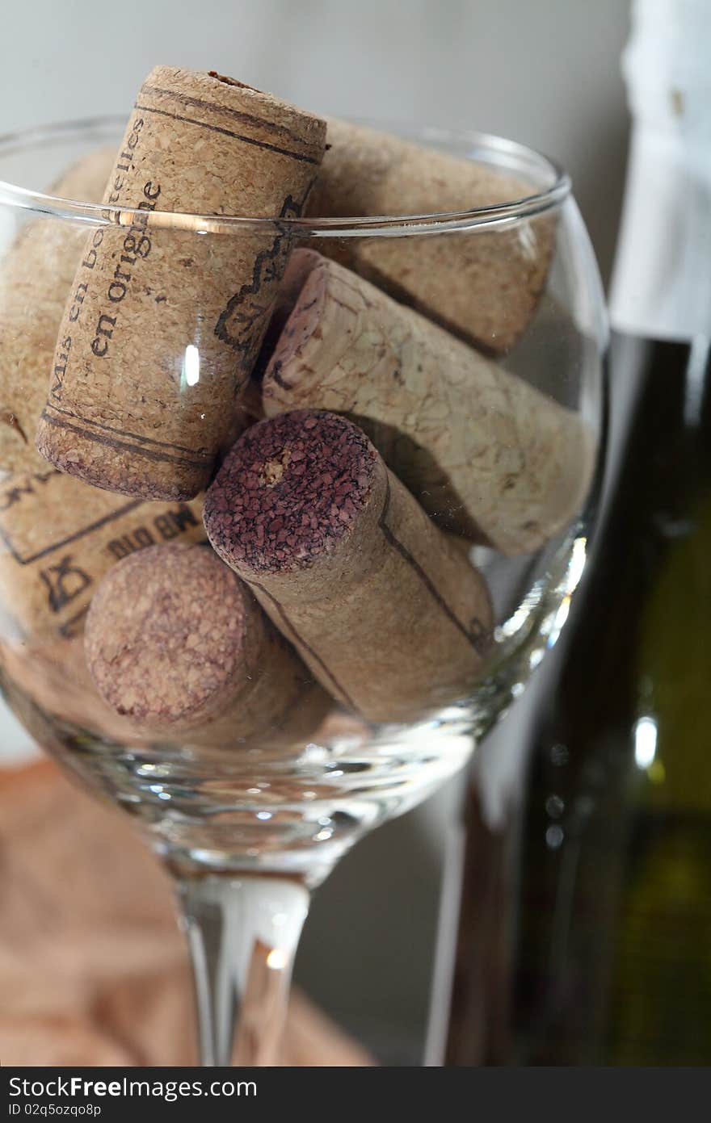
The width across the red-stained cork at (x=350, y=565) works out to 22 mm.
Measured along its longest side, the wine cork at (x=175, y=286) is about 50 mm.
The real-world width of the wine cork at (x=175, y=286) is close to 23 mm.
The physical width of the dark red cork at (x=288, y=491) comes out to 22 mm.
